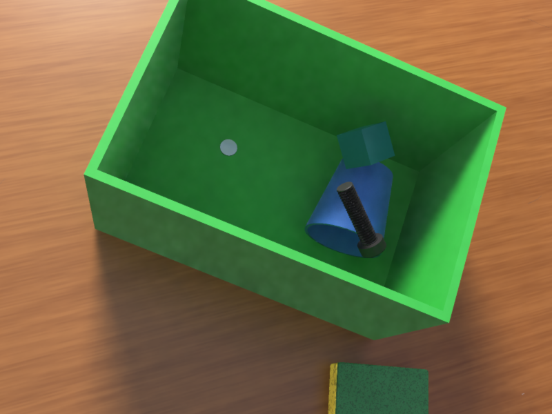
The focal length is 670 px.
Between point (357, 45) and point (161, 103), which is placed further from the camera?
point (161, 103)

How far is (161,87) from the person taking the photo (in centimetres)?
65.7

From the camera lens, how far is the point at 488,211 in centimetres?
74.9

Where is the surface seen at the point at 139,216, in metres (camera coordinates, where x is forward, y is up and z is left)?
(0.550, -0.008, 0.112)

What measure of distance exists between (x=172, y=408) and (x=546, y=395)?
389 millimetres

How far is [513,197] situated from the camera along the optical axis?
2.494ft

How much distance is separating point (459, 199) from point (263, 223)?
203mm

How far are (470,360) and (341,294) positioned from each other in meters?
0.221

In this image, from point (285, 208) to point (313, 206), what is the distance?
31mm

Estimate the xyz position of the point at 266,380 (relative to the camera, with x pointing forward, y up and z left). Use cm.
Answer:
(64.9, -16.8, 0.9)

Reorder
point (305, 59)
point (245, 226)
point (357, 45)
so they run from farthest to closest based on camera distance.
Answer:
point (245, 226) > point (305, 59) > point (357, 45)

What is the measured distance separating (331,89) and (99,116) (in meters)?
0.238

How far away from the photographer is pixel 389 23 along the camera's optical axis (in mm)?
789

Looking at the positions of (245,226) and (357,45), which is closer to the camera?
(357,45)

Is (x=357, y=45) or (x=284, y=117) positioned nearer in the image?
(x=357, y=45)

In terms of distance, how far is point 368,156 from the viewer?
2.004 feet

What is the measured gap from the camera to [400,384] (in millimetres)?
643

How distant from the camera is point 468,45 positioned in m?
0.803

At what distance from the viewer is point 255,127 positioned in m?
0.714

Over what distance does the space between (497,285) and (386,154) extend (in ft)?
0.714

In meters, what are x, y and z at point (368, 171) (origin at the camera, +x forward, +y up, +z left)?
(0.652, 0.034, -0.090)

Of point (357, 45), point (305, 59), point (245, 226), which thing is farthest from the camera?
point (245, 226)

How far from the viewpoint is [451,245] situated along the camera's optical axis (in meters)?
0.561
